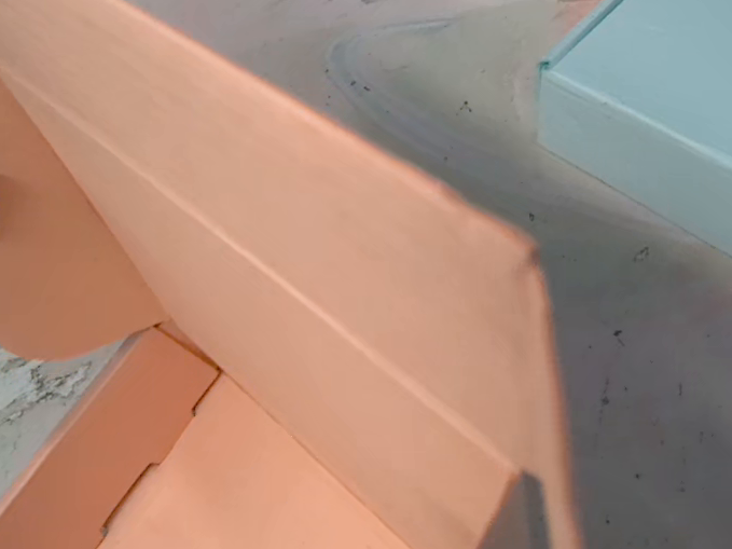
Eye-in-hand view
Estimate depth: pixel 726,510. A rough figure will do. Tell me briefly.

About 24 cm.

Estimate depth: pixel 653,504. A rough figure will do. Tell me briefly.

About 24 cm.

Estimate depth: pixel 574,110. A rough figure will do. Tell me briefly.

About 30 cm.

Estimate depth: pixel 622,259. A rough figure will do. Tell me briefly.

About 29 cm.

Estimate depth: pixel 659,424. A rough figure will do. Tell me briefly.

About 25 cm.

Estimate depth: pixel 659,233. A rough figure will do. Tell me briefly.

About 30 cm.

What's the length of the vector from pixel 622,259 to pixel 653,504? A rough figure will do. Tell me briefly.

Best guess: 9 cm.

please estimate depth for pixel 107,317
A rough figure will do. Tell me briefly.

Its depth is about 22 cm.

